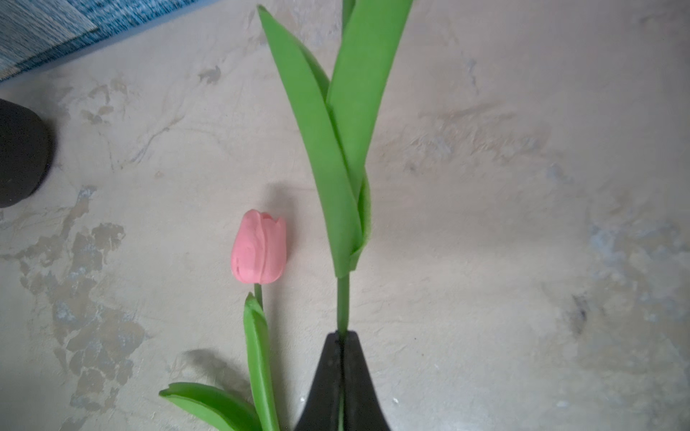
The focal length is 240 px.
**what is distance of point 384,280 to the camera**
16.4 centimeters

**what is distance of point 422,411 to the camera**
15.1 centimeters

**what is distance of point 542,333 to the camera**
14.3 centimeters

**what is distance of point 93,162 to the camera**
23.5 centimeters

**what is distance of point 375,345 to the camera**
16.0 centimeters

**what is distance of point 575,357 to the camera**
13.8 centimeters

